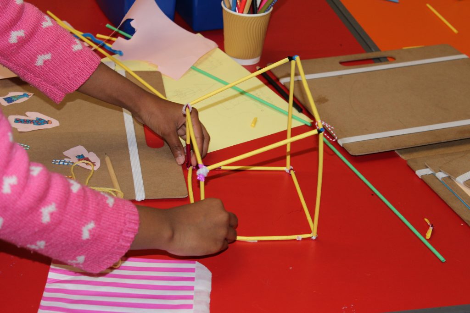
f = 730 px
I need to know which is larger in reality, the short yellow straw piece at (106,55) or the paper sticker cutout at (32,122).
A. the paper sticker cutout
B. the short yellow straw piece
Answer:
B
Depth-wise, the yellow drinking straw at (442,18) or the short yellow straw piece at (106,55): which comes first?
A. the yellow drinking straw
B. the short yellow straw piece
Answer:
B
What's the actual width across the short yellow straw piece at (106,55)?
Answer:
0.005 m.
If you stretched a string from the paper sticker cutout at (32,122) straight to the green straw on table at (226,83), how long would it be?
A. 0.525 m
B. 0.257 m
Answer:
B
